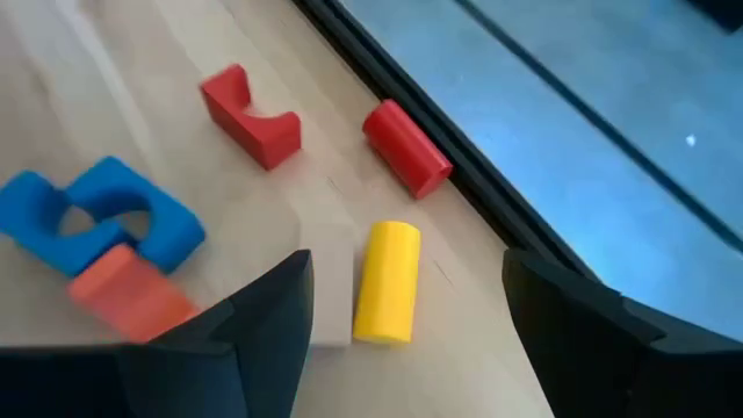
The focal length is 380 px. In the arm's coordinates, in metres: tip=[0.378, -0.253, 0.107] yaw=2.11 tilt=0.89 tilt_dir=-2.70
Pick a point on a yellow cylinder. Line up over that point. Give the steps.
Yellow cylinder: pixel (387, 282)
Going straight down, the gripper lands at: (375, 335)
Error right in the picture: about 0.005 m
Error up in the picture: about 0.025 m
Picture right, in the arm's axes = (cos(yaw), sin(yaw)) = (cos(2.11), sin(2.11)) = (-0.513, 0.858)
Picture up, in the arm's axes = (-sin(yaw), cos(yaw)) = (-0.858, -0.513)
Move = error right * picture right + error up * picture up = 0.005 * (-0.513, 0.858) + 0.025 * (-0.858, -0.513) = (-0.024, -0.009) m
Target = tip + move = (0.378, -0.253) + (-0.024, -0.009) = (0.354, -0.262) m
Length of the move = sqrt((-0.024)^2 + (-0.009)^2) = 0.026 m
Lined up already (within 0.02 m)? 0.026 >= 0.02, so no
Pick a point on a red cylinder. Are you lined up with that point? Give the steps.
Red cylinder: pixel (405, 148)
Going straight down, the gripper lands at: (375, 335)
Error right in the picture: about 0.018 m
Error up in the picture: about 0.112 m
Picture right, in the arm's axes = (cos(yaw), sin(yaw)) = (cos(2.11), sin(2.11)) = (-0.513, 0.858)
Picture up, in the arm's axes = (-sin(yaw), cos(yaw)) = (-0.858, -0.513)
Move = error right * picture right + error up * picture up = 0.018 * (-0.513, 0.858) + 0.112 * (-0.858, -0.513) = (-0.105, -0.042) m
Target = tip + move = (0.378, -0.253) + (-0.105, -0.042) = (0.273, -0.295) m
Length of the move = sqrt((-0.105)^2 + (-0.042)^2) = 0.113 m
Lined up (within 0.02 m)? 0.113 >= 0.02, so no
